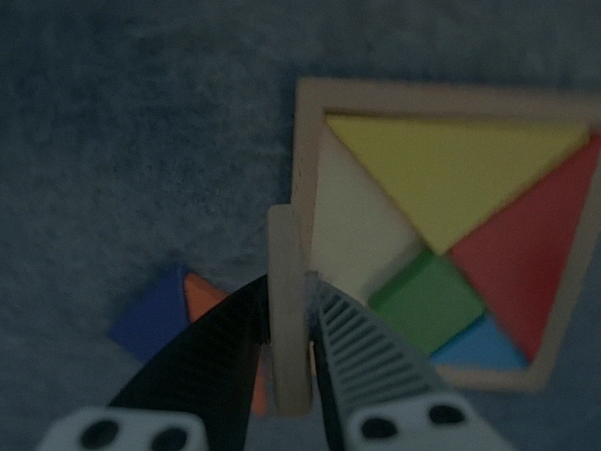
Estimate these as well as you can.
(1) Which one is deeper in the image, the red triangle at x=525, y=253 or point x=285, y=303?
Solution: the red triangle at x=525, y=253
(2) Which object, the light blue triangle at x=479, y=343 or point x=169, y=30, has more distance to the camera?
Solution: the light blue triangle at x=479, y=343
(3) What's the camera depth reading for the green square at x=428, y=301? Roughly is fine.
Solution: roughly 17 cm
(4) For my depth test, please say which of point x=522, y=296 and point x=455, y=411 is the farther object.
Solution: point x=522, y=296
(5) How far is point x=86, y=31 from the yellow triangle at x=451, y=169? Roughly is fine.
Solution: roughly 14 cm
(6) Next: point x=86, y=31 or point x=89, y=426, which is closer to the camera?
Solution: point x=89, y=426
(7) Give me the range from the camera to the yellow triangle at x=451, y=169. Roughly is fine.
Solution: roughly 15 cm
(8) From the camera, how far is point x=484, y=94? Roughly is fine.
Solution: roughly 15 cm
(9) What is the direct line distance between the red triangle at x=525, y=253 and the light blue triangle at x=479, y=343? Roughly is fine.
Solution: roughly 4 cm
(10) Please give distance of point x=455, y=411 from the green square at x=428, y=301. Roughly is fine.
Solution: roughly 10 cm
